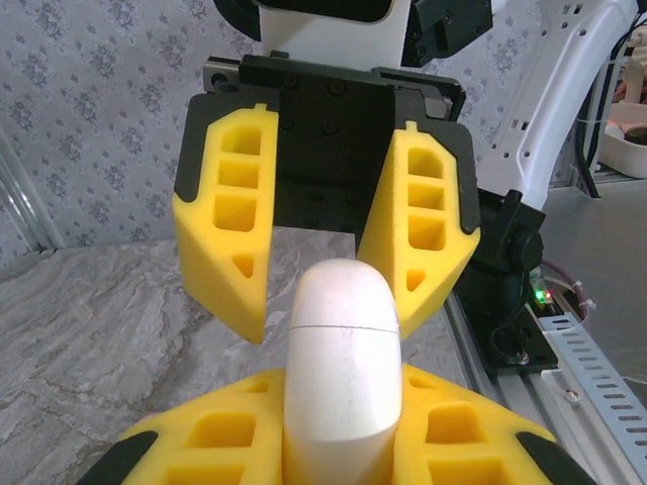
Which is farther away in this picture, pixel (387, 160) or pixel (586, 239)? Pixel (586, 239) lies farther out.
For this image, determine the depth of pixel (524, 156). It's about 36.1 cm away.
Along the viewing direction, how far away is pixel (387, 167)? Roughly 12.3 cm from the viewpoint.
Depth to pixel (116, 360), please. I'd say 46.4 cm.
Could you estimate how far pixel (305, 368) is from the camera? 6.3 cm.
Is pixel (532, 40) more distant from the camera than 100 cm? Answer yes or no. No
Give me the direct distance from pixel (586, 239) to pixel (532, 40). It comes to 30.5 cm.
